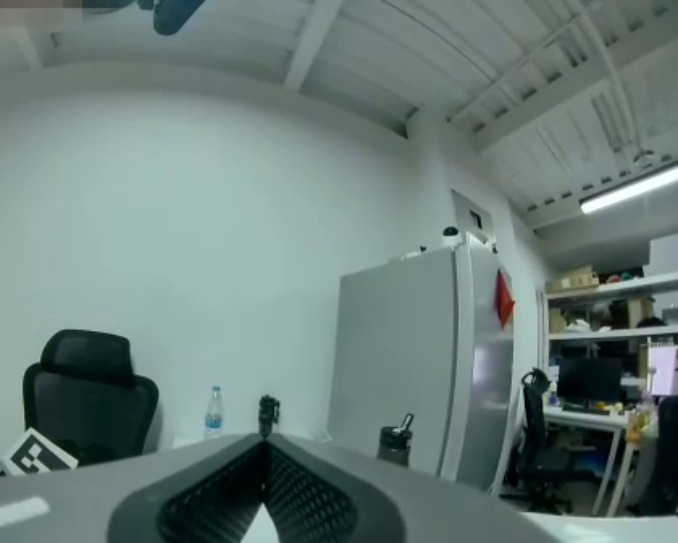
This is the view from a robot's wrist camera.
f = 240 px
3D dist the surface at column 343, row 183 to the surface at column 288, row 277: 25 inches
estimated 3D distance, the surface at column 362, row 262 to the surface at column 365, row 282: 13 inches
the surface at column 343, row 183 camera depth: 54 inches
